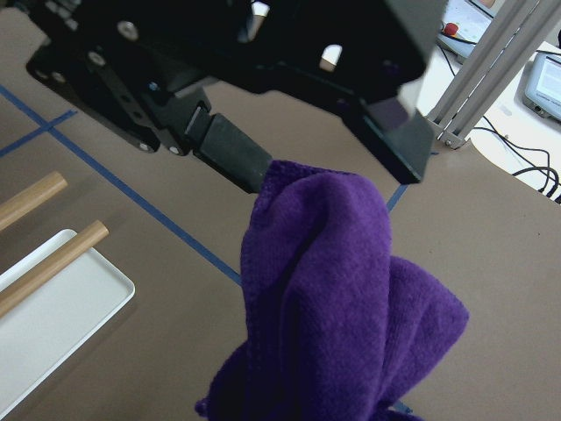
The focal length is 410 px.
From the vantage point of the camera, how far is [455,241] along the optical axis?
1.727ft

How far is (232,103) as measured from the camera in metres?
0.589

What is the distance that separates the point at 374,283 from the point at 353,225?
20 millimetres

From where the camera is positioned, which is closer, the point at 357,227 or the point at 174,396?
the point at 357,227

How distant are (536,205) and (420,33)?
0.596 m

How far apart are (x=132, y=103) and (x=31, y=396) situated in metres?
0.324

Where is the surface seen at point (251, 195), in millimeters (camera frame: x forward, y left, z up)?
(508, 38, 18)

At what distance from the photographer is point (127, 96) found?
0.153m

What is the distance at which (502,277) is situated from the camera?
510 millimetres

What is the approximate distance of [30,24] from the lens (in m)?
0.600

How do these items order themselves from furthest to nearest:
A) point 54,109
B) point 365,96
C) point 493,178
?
point 493,178
point 54,109
point 365,96

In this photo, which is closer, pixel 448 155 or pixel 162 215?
pixel 162 215

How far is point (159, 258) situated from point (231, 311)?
98 millimetres

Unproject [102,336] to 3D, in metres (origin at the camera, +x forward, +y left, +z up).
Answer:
(0.388, 0.171, -0.122)

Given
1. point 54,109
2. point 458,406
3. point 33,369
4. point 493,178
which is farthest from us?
point 493,178

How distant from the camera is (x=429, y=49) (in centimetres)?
10.2

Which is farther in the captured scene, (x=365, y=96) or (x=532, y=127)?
(x=532, y=127)

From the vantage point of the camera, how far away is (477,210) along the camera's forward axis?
0.563 metres

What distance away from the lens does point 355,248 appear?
132 millimetres

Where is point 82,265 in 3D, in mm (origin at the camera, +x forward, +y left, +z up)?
(421, 206, -58)

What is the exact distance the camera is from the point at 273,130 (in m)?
0.576

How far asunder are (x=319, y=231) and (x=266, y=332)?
0.039 meters

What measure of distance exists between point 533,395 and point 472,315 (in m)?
0.099
